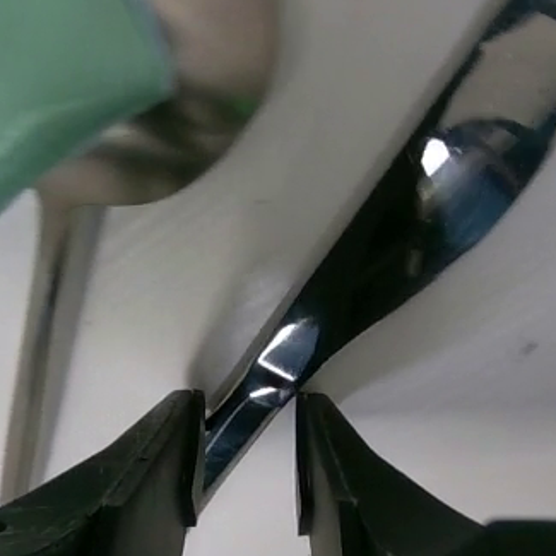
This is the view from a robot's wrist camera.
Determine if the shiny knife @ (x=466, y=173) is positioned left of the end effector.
no
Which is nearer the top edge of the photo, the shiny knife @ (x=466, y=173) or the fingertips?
the shiny knife @ (x=466, y=173)
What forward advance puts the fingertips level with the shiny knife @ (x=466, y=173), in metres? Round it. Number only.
0.01
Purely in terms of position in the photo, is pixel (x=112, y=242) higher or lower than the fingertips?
higher
